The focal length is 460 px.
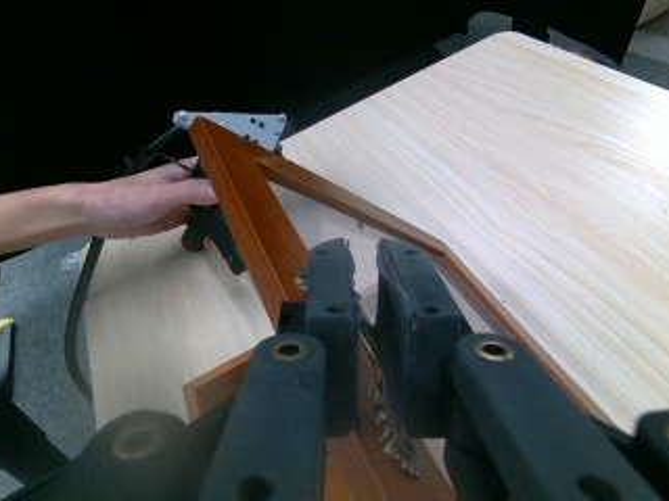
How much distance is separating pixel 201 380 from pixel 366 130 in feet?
1.13

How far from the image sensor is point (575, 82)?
493mm

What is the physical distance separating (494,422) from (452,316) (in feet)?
0.07

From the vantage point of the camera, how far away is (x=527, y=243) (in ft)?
1.23

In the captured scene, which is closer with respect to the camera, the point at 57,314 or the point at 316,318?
the point at 316,318

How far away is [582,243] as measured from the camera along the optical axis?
361mm

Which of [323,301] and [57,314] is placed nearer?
[323,301]

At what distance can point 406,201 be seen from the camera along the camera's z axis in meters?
0.44

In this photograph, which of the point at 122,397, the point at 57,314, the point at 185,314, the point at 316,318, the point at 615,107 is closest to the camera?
the point at 316,318

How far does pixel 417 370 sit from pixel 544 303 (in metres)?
0.29

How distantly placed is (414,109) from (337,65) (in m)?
0.54

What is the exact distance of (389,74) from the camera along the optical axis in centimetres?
106.5

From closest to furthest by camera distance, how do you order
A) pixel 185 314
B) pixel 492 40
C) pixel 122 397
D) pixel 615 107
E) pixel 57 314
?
1. pixel 122 397
2. pixel 185 314
3. pixel 615 107
4. pixel 492 40
5. pixel 57 314

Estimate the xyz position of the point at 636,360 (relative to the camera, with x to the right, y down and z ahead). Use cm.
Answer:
(19.4, 7.1, 29.5)

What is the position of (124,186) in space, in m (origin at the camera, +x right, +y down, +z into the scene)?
(-0.173, -0.052, 0.368)

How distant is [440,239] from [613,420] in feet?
0.60

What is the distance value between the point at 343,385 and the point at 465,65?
569 mm

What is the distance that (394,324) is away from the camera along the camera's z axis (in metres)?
0.09

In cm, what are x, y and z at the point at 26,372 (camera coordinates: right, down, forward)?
(-92.1, 36.6, 132.5)

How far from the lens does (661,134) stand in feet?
1.36

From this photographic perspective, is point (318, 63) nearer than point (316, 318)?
No

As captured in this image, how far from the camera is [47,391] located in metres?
1.26

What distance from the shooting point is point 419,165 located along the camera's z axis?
466 millimetres
